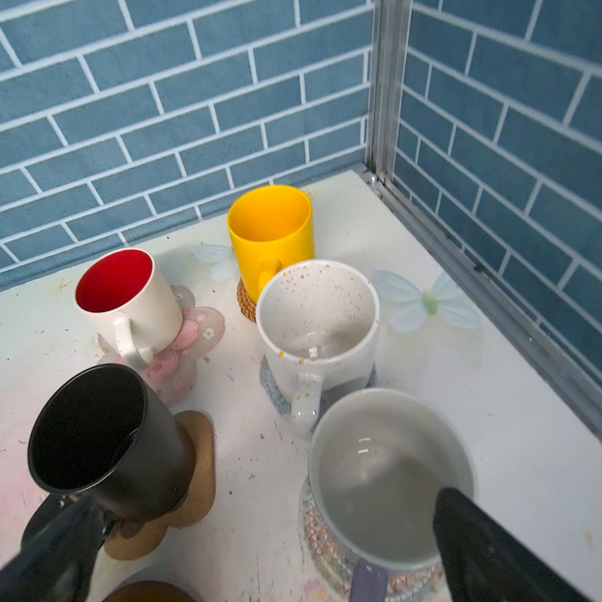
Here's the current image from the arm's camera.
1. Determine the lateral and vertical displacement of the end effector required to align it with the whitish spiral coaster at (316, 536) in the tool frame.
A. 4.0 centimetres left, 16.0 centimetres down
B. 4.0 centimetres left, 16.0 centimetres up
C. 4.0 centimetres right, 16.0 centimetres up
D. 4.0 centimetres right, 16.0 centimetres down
D. 4.0 centimetres right, 16.0 centimetres down
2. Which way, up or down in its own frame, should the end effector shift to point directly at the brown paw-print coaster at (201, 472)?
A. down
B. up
A. down
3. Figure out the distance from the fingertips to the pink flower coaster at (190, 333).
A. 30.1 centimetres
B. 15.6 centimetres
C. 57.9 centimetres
A. 30.1 centimetres
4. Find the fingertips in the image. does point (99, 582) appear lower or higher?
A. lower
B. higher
A. lower
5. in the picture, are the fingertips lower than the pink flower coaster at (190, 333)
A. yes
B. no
A. yes
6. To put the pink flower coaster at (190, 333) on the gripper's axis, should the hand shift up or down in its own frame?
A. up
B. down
B. down
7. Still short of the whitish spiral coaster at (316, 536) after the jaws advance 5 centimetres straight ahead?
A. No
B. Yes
B. Yes
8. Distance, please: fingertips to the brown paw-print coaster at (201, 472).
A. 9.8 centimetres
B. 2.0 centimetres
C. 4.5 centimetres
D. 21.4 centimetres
D. 21.4 centimetres
